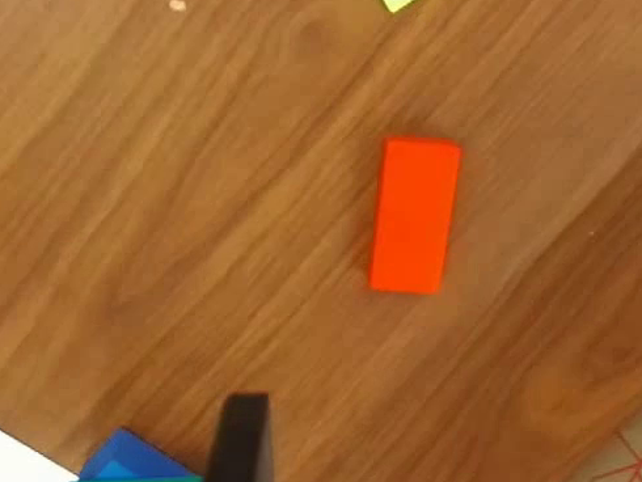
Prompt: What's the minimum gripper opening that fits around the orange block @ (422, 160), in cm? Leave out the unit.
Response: 2.9

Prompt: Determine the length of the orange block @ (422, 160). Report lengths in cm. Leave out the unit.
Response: 6.3

